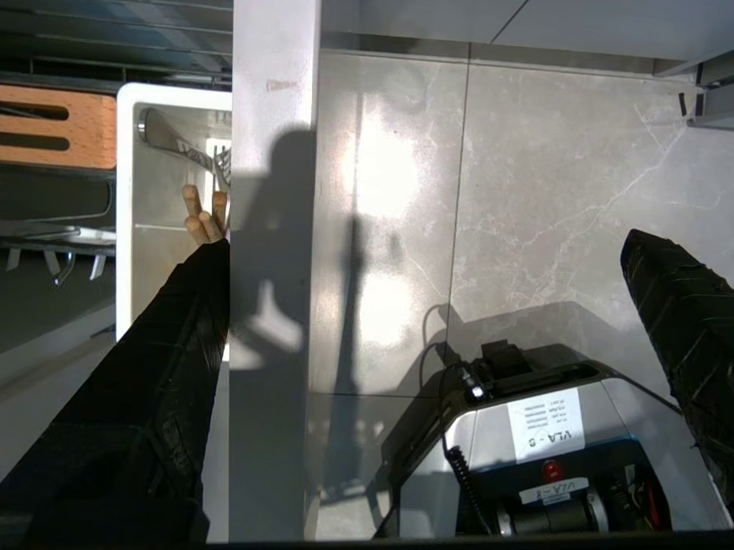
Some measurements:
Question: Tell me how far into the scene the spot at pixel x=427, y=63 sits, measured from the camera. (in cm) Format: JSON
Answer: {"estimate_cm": 77.1}

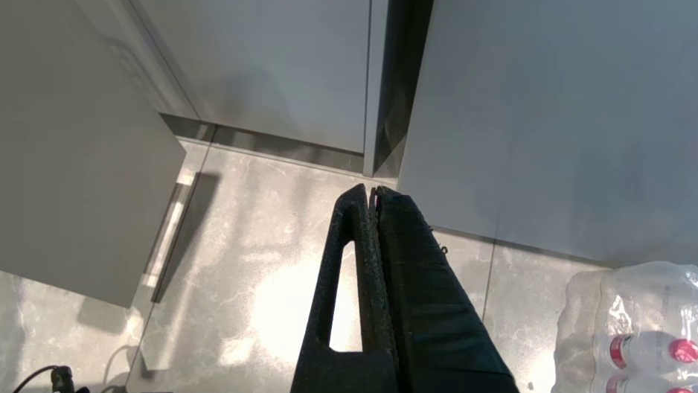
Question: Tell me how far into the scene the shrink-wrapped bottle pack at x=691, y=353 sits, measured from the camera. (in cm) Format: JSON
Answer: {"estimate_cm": 62.2}

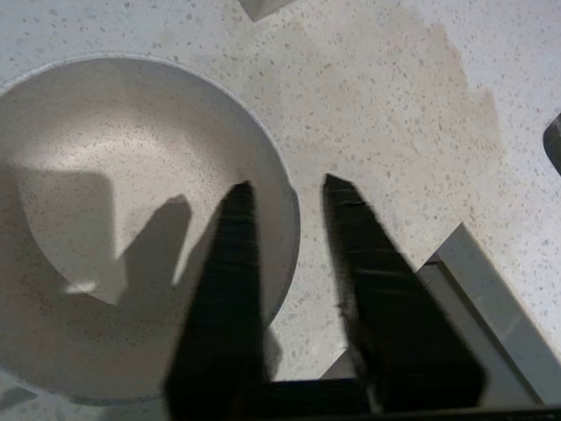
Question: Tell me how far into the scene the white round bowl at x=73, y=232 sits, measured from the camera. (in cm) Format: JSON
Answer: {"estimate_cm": 16.5}

